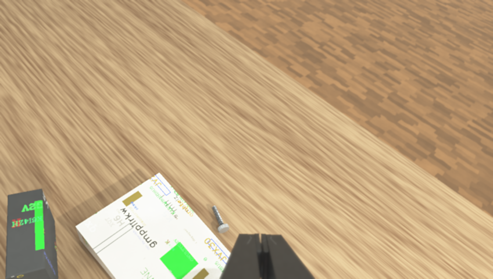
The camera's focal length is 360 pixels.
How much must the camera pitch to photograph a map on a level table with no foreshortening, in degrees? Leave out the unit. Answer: 44
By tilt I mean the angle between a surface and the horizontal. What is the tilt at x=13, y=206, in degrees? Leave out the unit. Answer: 0
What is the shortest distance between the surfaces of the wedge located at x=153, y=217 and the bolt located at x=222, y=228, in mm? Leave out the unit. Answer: 6
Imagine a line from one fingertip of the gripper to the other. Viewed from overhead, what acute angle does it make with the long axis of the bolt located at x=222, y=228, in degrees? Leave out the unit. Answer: 64
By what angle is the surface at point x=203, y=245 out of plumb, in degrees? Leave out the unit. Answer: 79
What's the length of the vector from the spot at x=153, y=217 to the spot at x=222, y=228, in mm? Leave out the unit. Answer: 57
